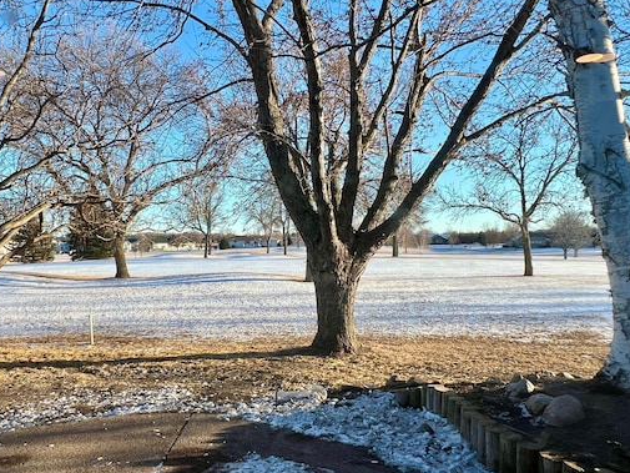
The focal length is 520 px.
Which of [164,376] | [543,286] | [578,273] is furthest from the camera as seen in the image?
[578,273]

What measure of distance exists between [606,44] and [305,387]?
15.9 feet

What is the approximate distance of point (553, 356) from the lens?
9820 mm

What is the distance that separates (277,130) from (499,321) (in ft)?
30.8

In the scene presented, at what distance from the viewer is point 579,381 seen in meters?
5.08

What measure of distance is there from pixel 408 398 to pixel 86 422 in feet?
11.1

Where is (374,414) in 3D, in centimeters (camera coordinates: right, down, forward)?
(62, 186, 540)

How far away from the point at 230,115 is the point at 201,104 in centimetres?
95

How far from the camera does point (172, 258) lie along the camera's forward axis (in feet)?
168

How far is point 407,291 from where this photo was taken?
2216cm

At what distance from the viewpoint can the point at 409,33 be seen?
308 inches

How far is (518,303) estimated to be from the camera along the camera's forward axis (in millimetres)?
17967

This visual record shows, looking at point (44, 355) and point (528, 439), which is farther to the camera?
point (44, 355)

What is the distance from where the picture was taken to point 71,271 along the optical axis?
34737 millimetres

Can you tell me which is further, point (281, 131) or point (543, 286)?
point (543, 286)

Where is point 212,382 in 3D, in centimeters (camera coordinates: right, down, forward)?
(-140, 199, 693)

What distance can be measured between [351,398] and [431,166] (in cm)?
414

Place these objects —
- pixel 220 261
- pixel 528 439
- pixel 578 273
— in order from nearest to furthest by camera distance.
pixel 528 439
pixel 578 273
pixel 220 261

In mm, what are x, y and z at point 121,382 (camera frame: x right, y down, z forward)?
(-2675, 2018, 6957)

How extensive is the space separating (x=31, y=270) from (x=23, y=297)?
1669 centimetres

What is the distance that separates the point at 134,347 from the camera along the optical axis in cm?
1076

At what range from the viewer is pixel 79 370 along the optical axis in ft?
25.6

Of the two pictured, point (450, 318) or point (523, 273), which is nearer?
point (450, 318)
